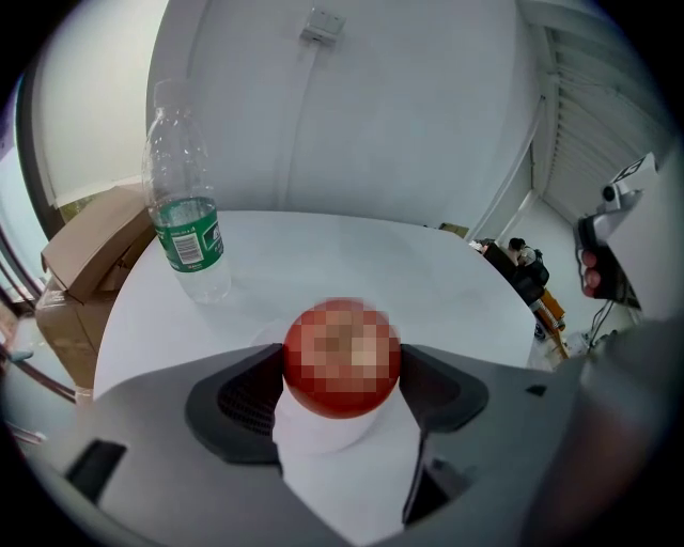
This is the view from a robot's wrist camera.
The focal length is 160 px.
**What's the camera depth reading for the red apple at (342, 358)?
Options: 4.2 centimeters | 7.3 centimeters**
7.3 centimeters

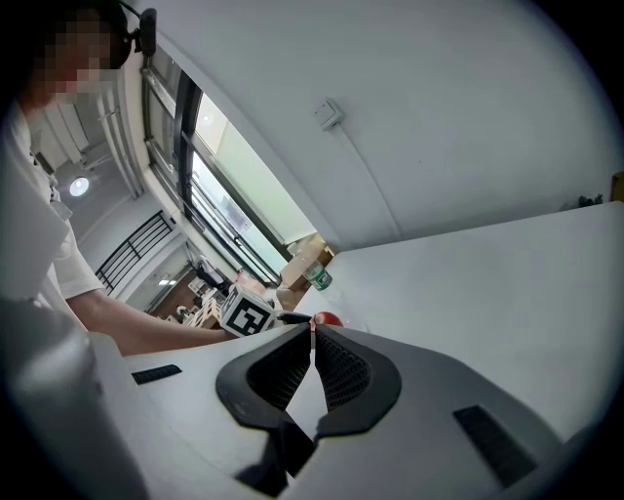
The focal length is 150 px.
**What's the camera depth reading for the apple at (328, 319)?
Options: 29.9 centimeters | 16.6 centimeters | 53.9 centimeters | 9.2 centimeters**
29.9 centimeters

